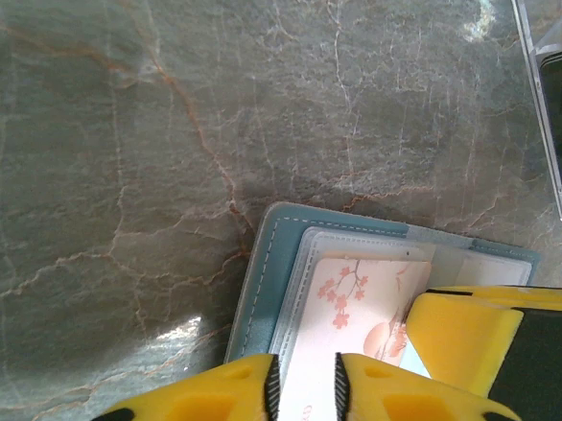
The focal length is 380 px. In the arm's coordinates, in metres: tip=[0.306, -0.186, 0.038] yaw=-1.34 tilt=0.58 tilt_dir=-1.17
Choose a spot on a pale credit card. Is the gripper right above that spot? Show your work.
Pale credit card: at (364, 288)
Spot straight below the gripper: (282, 344)
Error right in the picture ≈ 0.030 m
Error up in the picture ≈ 0.008 m
Picture right, in the arm's axes = (cos(yaw), sin(yaw)) = (cos(-1.34), sin(-1.34)) = (0.229, -0.973)
Picture up, in the arm's axes = (-sin(yaw), cos(yaw)) = (0.973, 0.229)
Move = error right × picture right + error up × picture up = 0.030 × (0.229, -0.973) + 0.008 × (0.973, 0.229) = (0.015, -0.027) m
New position = tip + move = (0.306, -0.186) + (0.015, -0.027) = (0.321, -0.213) m
Length of the move = √(0.015² + (-0.027)²) = 0.031 m
Lined up (within 0.02 m)? 0.031 ≥ 0.02, so no
